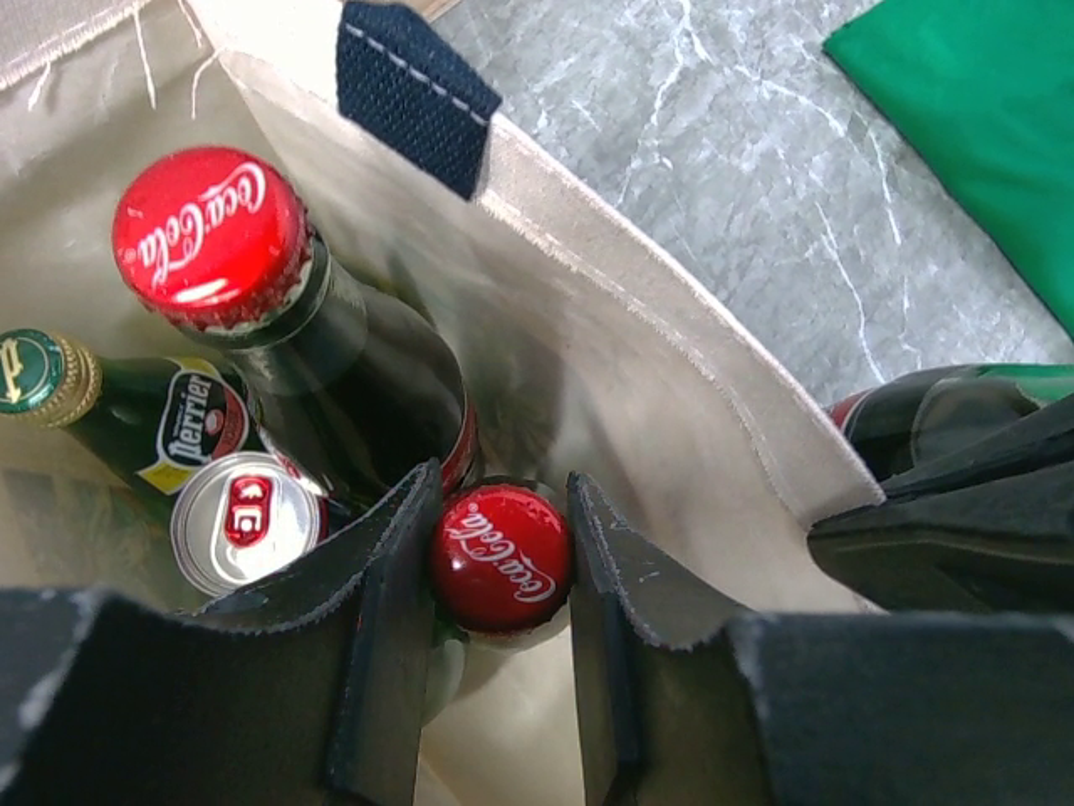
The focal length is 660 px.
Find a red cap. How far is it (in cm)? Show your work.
Location: (210, 239)
Edge pixels: (113, 236), (306, 236)
Size in the image = 306 - 113 = 193 px
Actual size ~ 2.6 cm
Depth = focal length * actual size / size in the image = 660 * 2.6 / 193 = 8.9 cm
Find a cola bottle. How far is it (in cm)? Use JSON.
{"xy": [356, 385], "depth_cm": 14.4}
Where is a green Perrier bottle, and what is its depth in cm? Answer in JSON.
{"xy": [158, 418], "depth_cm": 23.0}
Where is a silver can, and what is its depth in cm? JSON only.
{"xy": [244, 519], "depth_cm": 22.8}
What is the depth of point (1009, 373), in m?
0.175
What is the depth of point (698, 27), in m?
0.443
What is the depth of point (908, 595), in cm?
12.1
